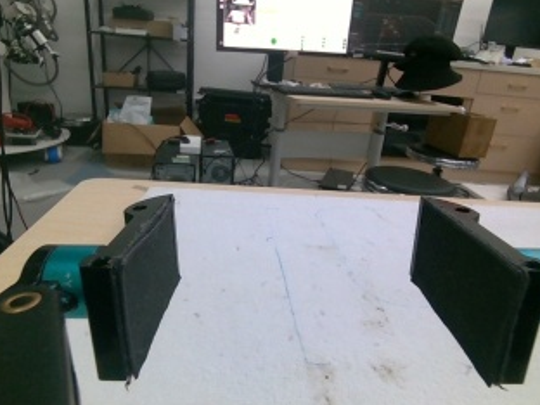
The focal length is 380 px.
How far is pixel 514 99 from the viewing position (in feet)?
8.88

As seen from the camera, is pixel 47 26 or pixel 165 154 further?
pixel 47 26

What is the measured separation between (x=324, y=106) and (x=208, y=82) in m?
1.61

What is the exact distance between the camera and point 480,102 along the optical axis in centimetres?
271.3

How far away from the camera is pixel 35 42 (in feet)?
8.25

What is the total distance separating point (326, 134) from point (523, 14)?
1773 millimetres

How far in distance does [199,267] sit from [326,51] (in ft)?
5.47

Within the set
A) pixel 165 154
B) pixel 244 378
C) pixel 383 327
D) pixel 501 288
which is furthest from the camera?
pixel 165 154

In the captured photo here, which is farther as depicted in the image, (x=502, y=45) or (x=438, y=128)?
(x=502, y=45)

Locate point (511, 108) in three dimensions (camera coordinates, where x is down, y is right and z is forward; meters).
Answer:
(-0.678, 1.731, 2.729)

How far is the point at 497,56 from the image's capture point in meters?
2.90

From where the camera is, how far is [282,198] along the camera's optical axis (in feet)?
1.54

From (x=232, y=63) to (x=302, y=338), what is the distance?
116.07 inches

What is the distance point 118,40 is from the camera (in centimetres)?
288.7

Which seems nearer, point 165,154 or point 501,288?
point 501,288

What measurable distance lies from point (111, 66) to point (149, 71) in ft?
1.10

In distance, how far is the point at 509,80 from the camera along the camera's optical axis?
2667 millimetres

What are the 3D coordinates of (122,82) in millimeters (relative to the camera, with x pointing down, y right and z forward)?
(-927, -1142, 2842)

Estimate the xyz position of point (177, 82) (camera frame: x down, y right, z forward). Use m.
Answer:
(-0.926, -0.715, 2.860)

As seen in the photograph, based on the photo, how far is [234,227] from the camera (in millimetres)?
372

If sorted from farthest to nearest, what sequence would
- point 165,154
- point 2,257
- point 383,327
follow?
point 165,154 → point 2,257 → point 383,327

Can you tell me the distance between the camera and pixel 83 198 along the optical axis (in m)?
0.41

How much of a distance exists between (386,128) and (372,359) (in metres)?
2.11
